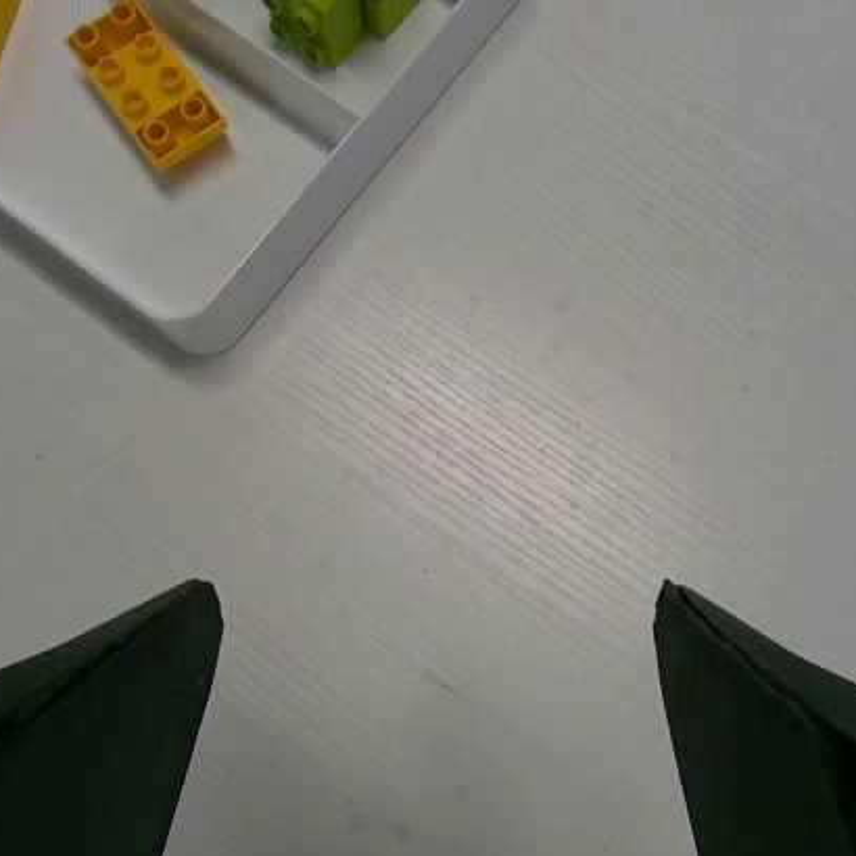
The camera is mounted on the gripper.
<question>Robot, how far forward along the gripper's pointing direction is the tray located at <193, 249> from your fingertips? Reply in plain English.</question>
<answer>19.3 centimeters more.</answer>
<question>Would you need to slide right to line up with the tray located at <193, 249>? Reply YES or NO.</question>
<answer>NO.</answer>
